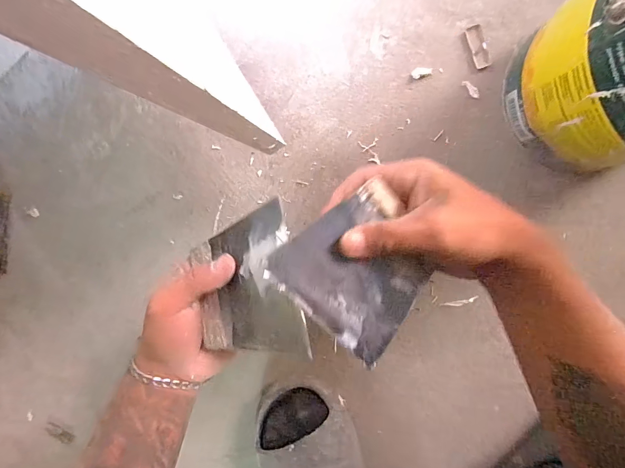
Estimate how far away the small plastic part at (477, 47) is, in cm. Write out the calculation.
Opposite edges: (471, 25), (485, 68)
Real size ≈ 4.7 cm
Size in the image = sqrt((485 - 471)^2 + (68 - 25)^2) = 45 px
Focal length ≈ 350 px
Distance from the camera = focal length * real size / size in the image = 350 * 4.7 / 45 = 36.6 cm
